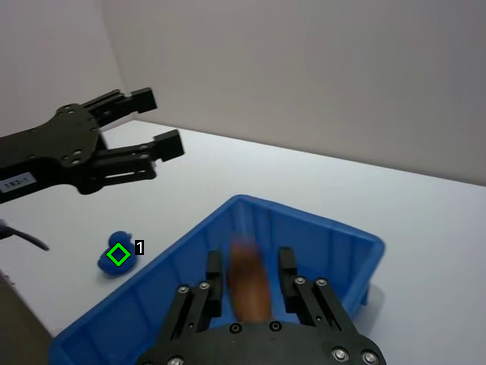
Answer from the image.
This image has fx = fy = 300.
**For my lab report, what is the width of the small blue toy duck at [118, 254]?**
It's about 1.6 inches across.

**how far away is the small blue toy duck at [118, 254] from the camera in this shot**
The depth is 15.1 inches.

